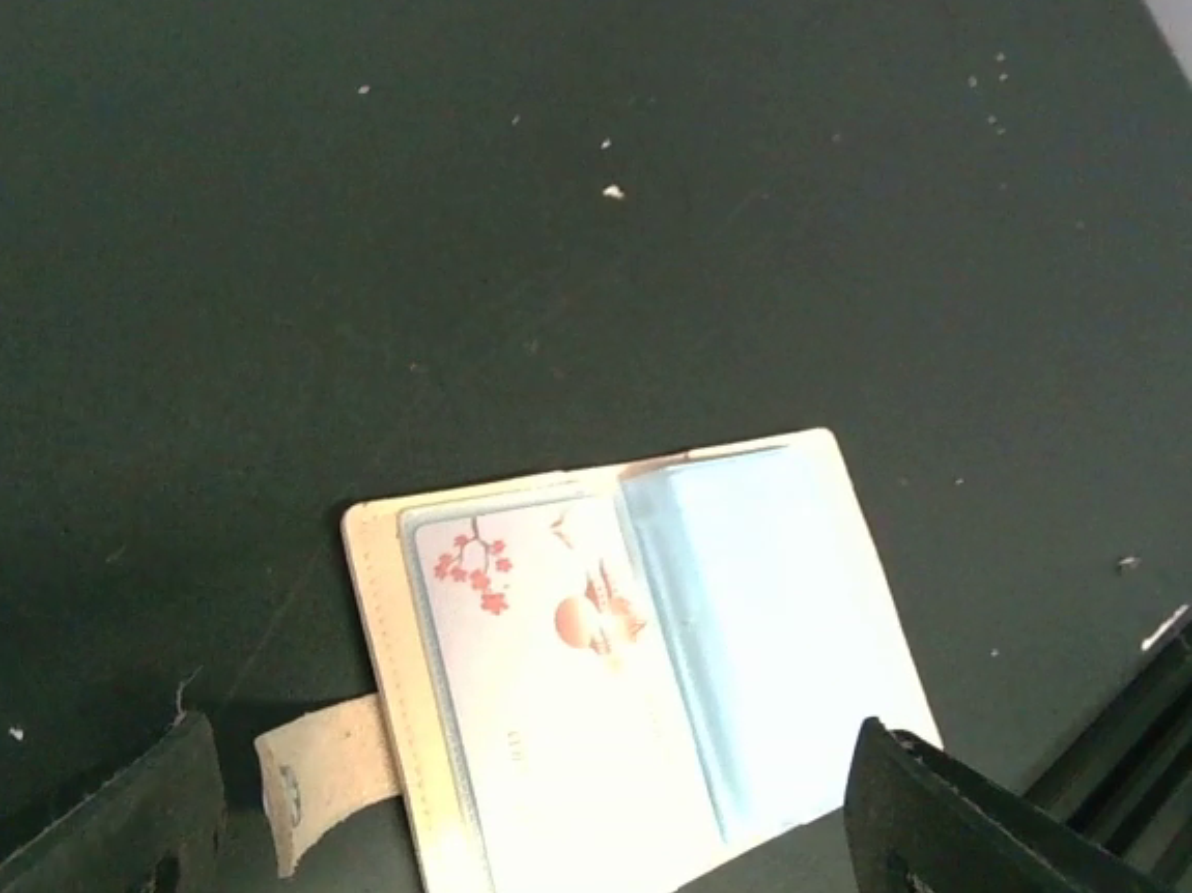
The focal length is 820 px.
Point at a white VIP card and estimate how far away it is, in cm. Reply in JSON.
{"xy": [573, 726], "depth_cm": 19.1}
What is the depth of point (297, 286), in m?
0.196
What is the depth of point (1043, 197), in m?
0.379
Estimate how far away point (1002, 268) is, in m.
0.344
